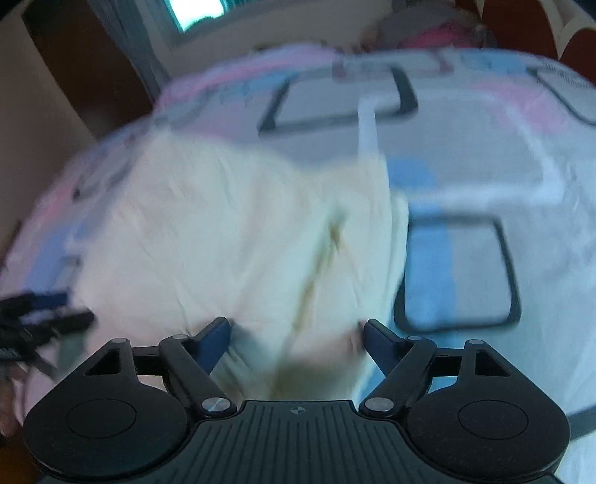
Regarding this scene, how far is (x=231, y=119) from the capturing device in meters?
0.469

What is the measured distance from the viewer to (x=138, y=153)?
53.0cm

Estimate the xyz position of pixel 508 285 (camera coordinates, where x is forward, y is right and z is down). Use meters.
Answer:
(0.175, 0.166, 0.021)

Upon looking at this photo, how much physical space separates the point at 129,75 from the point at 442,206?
2370 millimetres

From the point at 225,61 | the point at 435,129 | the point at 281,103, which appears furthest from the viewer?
the point at 225,61

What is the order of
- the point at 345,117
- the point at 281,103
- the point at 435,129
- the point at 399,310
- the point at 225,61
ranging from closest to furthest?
the point at 399,310
the point at 435,129
the point at 345,117
the point at 281,103
the point at 225,61

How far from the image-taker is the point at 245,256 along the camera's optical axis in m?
0.150

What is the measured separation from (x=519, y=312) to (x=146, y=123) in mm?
879

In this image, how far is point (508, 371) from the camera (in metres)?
0.061

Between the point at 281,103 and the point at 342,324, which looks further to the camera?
the point at 281,103

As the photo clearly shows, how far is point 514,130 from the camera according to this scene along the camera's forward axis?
0.260 m

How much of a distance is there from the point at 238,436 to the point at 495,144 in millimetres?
371

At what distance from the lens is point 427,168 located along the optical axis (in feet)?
0.861

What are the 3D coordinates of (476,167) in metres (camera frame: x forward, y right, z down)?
(0.243, 0.191, -0.098)

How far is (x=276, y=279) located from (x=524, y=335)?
185 mm

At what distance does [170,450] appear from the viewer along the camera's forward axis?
0.039 metres

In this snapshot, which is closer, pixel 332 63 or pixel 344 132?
pixel 344 132

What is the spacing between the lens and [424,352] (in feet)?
0.257

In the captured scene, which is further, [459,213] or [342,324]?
[459,213]

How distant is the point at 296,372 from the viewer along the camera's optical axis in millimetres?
129

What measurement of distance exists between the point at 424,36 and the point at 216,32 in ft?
4.400

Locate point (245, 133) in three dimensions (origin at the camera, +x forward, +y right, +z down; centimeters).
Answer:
(41.4, -8.7, -20.3)

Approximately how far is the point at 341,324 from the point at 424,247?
123mm
